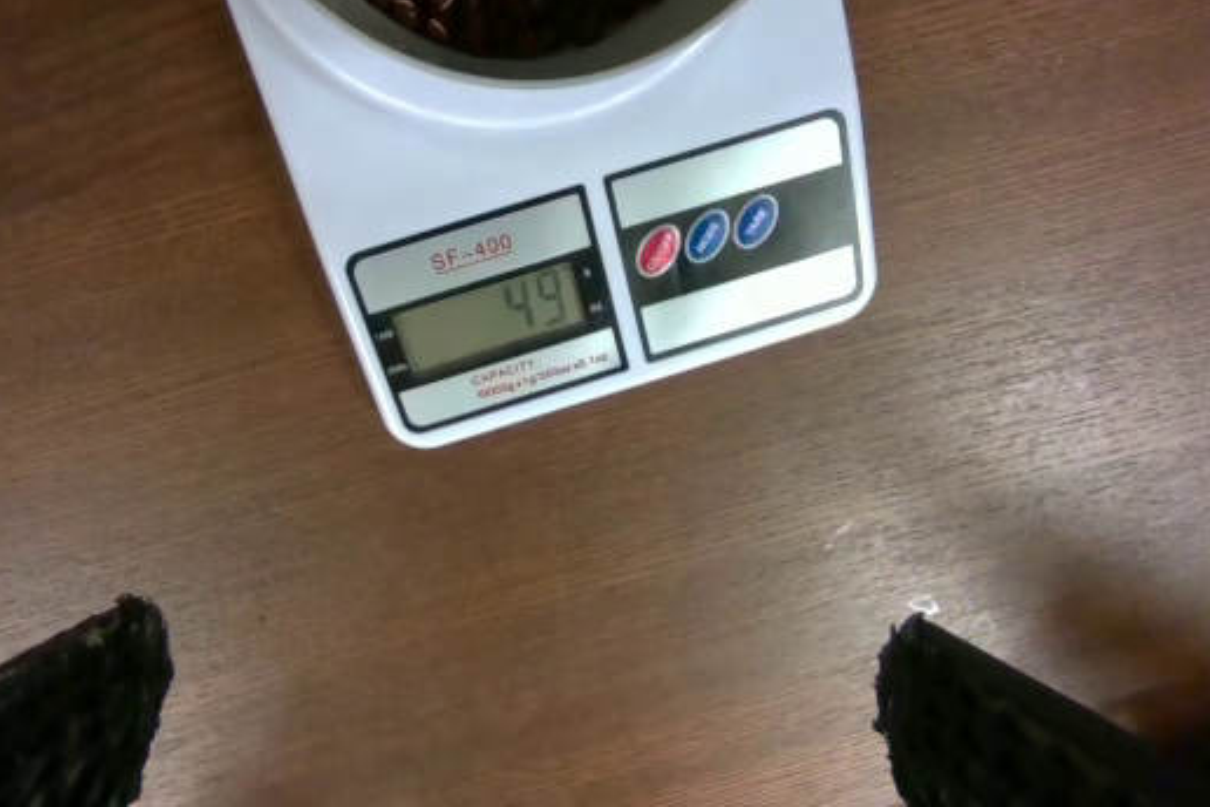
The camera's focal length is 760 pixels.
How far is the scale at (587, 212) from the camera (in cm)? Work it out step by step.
True size ≈ 15.2 cm
Edge pixels: (306, 212), (849, 45)
Apparent size = √((849 - 306)² + (212 - 45)²) = 568 px
Depth = focal length × true size / apparent size = 760 × 15.2 / 568 = 20.3 cm
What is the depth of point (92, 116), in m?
0.212
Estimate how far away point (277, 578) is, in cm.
25.1
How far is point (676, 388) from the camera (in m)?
0.247
